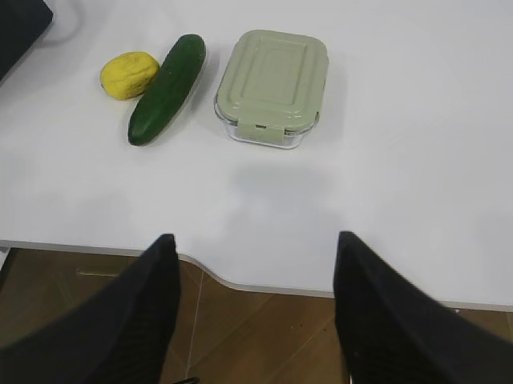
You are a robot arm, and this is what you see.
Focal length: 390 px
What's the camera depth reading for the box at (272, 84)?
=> The depth is 39.5 centimetres.
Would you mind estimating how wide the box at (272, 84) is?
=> About 10.5 centimetres.
